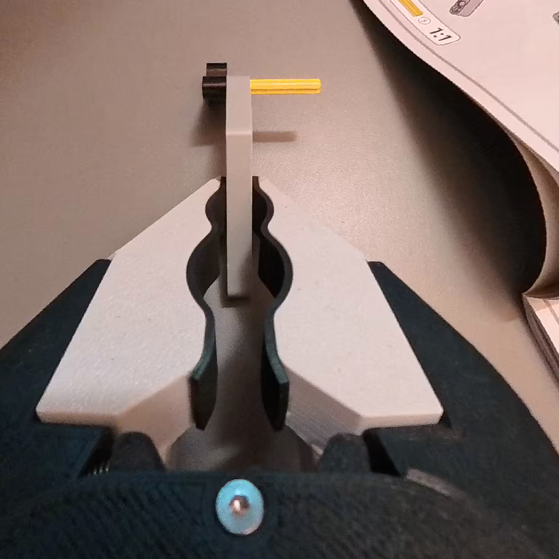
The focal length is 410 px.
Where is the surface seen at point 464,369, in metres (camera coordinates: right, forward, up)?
(0.030, 0.077, -0.014)

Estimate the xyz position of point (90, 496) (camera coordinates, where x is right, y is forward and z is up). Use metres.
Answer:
(-0.024, 0.053, -0.026)

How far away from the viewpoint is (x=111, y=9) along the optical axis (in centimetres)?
15.4

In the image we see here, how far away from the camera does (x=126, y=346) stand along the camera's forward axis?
74 mm

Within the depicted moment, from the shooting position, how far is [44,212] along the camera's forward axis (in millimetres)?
142

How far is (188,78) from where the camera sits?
0.506 feet

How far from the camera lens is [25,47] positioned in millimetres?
149

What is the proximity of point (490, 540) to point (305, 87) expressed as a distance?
0.131 m

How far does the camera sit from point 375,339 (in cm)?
8.0

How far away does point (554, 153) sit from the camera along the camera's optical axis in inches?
4.75

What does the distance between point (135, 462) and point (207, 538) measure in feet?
0.049

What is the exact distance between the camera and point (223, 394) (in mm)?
142

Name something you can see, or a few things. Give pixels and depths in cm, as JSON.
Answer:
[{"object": "open booklet", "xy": [546, 24], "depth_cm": 15.1}, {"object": "grey beam", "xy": [238, 179], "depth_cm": 12.3}, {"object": "tabletop", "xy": [13, 99], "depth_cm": 14.6}, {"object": "yellow axle", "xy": [285, 86], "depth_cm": 13.8}]
